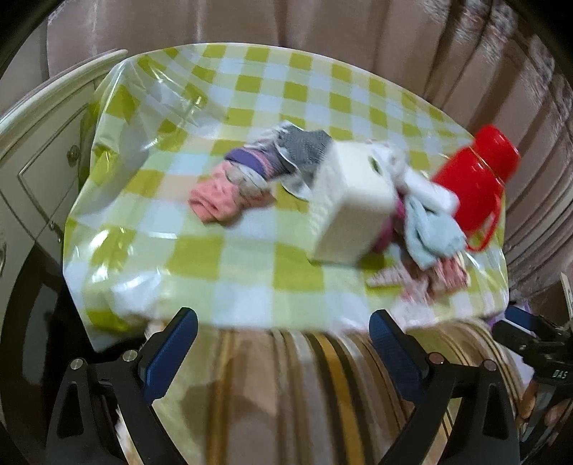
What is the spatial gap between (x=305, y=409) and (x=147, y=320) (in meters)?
0.180

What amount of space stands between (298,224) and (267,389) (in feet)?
0.642

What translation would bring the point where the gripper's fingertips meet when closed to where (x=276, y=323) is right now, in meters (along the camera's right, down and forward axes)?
(-0.007, 0.041, 0.075)

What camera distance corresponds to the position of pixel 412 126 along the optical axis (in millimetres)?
480

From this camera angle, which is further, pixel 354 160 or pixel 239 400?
pixel 354 160

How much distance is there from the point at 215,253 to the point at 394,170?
21.1cm

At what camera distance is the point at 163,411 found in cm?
10.7

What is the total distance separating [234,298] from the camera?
20.9 cm

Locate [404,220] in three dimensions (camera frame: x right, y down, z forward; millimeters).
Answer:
(149, -32, 243)

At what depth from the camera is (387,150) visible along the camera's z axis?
20.1cm

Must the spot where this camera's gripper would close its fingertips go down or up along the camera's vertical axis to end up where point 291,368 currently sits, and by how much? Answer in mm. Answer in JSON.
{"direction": "down", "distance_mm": 58}

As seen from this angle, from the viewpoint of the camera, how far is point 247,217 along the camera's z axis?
0.268m

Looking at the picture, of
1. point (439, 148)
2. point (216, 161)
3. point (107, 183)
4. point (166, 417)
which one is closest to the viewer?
point (166, 417)

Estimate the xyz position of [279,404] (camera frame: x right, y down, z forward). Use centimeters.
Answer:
(-0.3, 10.7, 12.1)

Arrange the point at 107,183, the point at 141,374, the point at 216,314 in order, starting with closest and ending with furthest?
the point at 141,374, the point at 216,314, the point at 107,183

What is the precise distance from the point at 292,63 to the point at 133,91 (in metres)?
0.393

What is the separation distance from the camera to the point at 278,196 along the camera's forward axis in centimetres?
30.0

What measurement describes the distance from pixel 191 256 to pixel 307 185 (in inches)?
7.26

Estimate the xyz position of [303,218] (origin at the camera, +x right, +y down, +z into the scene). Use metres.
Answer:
(0.026, -0.036, 0.284)

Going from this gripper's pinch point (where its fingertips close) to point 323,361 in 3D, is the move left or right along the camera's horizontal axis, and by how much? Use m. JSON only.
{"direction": "right", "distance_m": 0.032}

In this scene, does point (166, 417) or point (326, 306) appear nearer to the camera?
point (166, 417)

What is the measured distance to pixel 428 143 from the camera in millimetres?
459

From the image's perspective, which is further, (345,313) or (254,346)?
(345,313)

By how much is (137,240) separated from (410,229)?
1.062ft

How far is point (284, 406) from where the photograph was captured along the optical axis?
0.120 metres

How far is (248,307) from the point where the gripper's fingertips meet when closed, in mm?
88

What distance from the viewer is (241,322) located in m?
0.199
